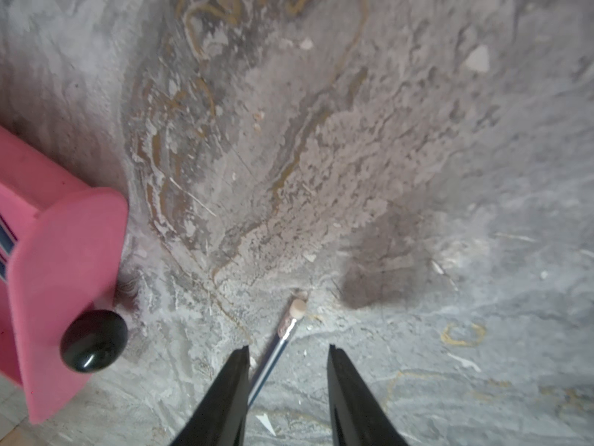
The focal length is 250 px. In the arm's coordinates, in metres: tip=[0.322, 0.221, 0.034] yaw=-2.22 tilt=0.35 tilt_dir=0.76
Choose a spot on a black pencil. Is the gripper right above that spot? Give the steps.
Black pencil: at (285, 335)
Going straight down, the gripper lands at: (310, 315)
Error right in the image: about -0.013 m
Error up in the image: about -0.016 m
Image right, in the arm's axes = (cos(yaw), sin(yaw)) = (cos(-2.22), sin(-2.22)) = (-0.605, -0.797)
Image up, in the arm's axes = (-sin(yaw), cos(yaw)) = (0.797, -0.605)
Move = error right * image right + error up * image up = -0.013 * (-0.605, -0.797) + (-0.016) * (0.797, -0.605) = (-0.005, 0.020) m
New position = tip + move = (0.322, 0.221) + (-0.005, 0.020) = (0.317, 0.241) m
Length of the move = sqrt((-0.005)^2 + 0.020^2) = 0.021 m
Lined up (within 0.02 m)? 0.021 >= 0.02, so no
